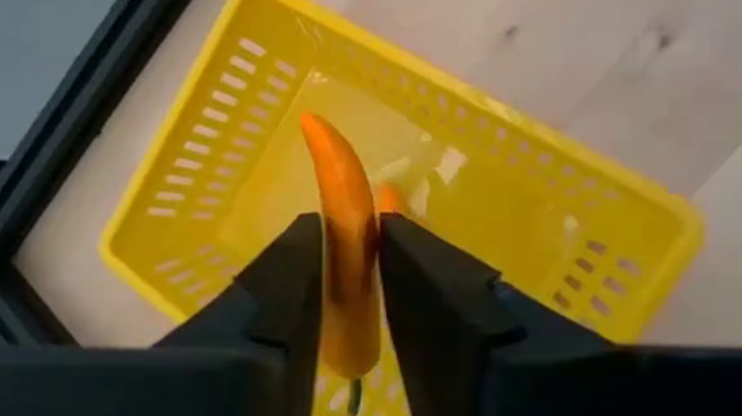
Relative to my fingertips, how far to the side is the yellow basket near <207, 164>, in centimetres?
Left 4.9 centimetres
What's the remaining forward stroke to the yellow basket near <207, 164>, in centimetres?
9.6 centimetres
